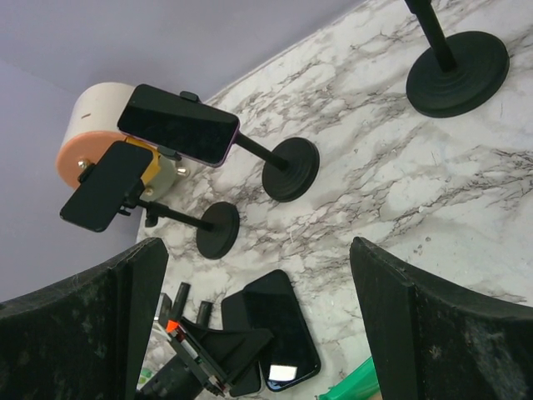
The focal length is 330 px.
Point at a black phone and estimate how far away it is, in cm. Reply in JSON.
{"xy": [95, 203], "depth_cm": 44.9}
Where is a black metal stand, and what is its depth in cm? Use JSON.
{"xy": [458, 74], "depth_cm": 38.2}
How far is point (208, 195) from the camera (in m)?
0.698
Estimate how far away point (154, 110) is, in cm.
40.6
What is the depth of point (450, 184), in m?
0.366
